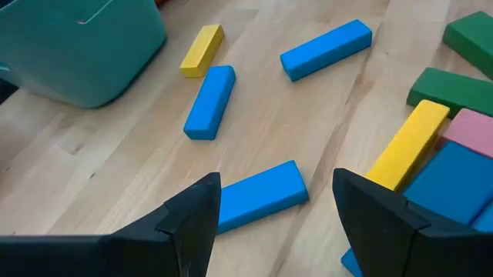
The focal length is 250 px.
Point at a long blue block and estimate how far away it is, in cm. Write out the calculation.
Pixel: (271, 191)
Endpoints: (249, 177), (264, 216)
Apparent size = sqrt((264 - 249)^2 + (216 - 177)^2) = 42 px
Actual size: about 2.6 cm
Distance from the camera = focal length * actual size / apparent size = 250 * 2.6 / 42 = 15.5 cm
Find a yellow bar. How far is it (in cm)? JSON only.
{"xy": [194, 68], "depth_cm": 25.4}
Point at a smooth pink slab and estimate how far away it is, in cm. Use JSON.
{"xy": [470, 131], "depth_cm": 13.5}
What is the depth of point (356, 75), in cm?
20.0
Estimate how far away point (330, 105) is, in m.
0.19
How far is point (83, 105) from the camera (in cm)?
27.9
